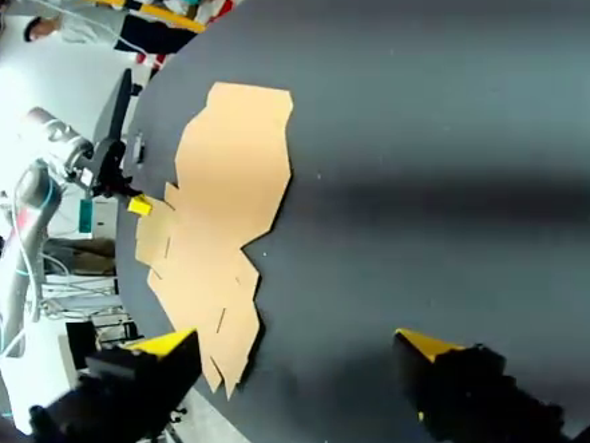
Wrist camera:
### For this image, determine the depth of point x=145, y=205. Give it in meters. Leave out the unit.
0.45

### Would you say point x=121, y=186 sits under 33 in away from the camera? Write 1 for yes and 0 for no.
1

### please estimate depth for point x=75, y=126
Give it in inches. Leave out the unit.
92

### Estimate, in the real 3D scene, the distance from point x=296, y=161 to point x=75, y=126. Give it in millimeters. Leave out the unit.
3411

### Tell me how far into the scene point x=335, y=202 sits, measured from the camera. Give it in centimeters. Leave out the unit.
24

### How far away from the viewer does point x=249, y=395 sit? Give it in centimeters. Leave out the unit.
30

